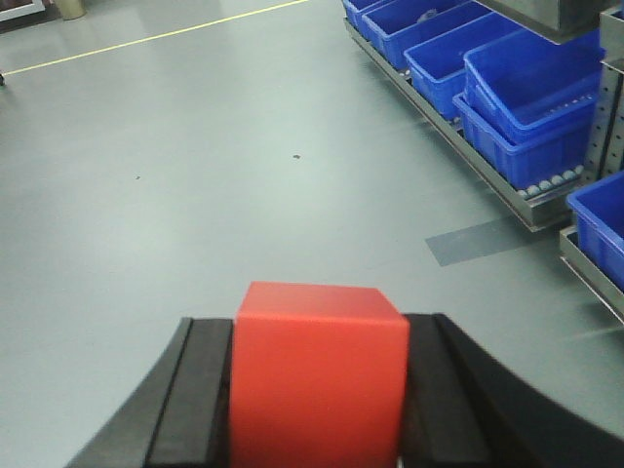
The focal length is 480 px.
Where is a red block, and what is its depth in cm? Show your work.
Pixel: (319, 353)
Edges: (232, 374), (403, 383)
Apparent size = √((403 − 232)² + (383 − 374)²) = 171 px
Physical size ≈ 3.2 cm
Distance from the camera = focal length × physical size ÷ apparent size = 480 × 3.2 ÷ 171 = 9.0 cm
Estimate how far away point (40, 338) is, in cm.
153.5
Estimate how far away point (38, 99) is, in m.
3.15
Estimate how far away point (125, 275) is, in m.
1.57
